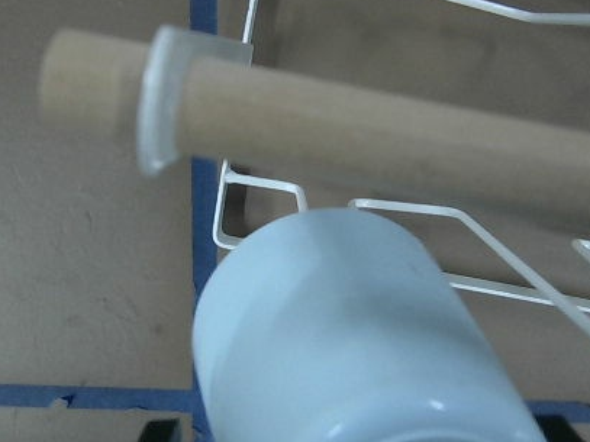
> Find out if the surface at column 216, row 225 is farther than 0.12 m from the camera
Yep.
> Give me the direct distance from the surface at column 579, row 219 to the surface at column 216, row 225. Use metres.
About 0.186 m.
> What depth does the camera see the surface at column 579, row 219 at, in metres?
About 0.091 m.
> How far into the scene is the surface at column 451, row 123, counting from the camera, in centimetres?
About 8.9 cm.
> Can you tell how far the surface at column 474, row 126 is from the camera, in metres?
About 0.089 m.
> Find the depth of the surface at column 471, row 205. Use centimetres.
About 9.2 cm.
